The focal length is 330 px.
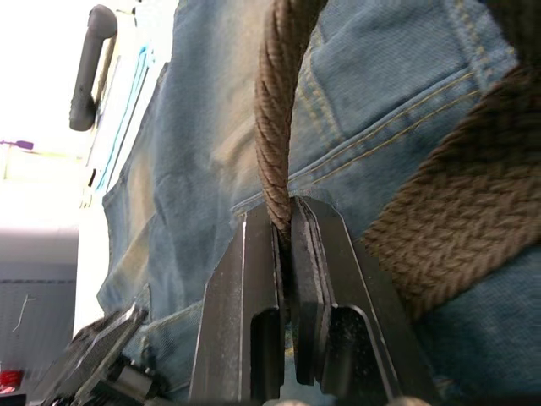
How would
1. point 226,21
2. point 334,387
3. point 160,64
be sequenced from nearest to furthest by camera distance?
point 334,387 → point 226,21 → point 160,64

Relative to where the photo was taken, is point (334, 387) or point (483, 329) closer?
point (334, 387)

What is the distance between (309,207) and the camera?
0.276 ft

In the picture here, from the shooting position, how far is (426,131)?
111mm

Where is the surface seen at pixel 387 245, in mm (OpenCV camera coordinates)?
(39, 16, 109)

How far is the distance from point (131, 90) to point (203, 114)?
0.320 m

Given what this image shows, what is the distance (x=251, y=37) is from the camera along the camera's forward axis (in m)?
0.231

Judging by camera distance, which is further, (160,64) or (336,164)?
(160,64)

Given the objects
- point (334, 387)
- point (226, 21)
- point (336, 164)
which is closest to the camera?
point (334, 387)

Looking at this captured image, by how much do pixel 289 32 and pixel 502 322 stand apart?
0.089 metres

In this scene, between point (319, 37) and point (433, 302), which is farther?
point (319, 37)

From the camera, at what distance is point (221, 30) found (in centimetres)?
27.1

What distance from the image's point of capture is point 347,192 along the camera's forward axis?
13.6cm

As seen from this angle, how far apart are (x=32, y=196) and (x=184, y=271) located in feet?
2.737

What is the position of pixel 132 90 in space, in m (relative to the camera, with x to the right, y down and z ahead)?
(-0.217, -0.171, 0.519)

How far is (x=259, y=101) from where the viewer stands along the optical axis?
6.8cm

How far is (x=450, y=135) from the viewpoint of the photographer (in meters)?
0.096

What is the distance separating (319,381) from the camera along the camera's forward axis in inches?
2.61

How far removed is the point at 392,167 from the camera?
120 mm

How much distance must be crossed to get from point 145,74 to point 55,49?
0.290m

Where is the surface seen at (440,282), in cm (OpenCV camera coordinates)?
(4.8, 2.4, 9.2)

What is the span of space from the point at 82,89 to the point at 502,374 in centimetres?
67.7

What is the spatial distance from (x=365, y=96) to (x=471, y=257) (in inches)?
2.88
